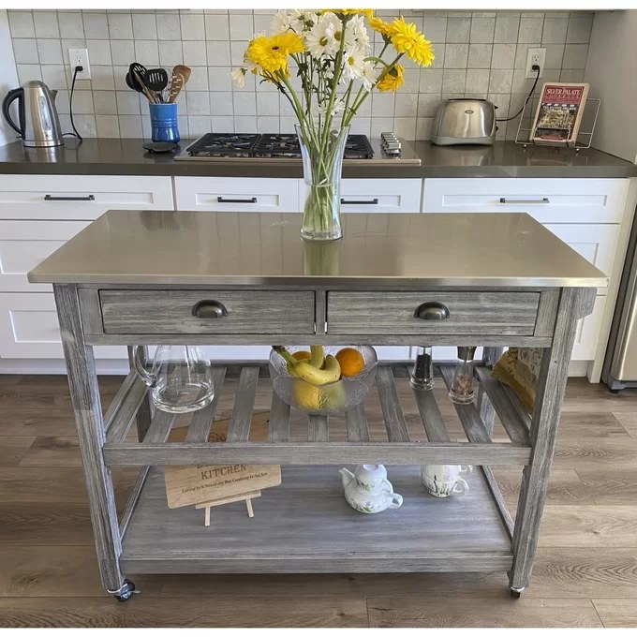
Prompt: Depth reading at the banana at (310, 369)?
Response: It's roughly 2.31 metres from the lens.

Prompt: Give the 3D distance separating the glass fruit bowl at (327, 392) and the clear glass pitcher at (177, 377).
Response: Somewhere around 0.45 metres.

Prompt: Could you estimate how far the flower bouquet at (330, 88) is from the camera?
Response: 2.06 metres or so.

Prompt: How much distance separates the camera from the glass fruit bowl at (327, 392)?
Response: It's about 2.33 metres away.

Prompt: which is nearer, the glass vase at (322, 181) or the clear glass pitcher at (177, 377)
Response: The glass vase is closest.

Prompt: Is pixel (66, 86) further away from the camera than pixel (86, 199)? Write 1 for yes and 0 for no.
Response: 1

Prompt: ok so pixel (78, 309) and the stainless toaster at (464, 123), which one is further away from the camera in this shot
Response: I think the stainless toaster at (464, 123).

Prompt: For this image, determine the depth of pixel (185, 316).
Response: The camera is 2.08 metres from pixel (185, 316).

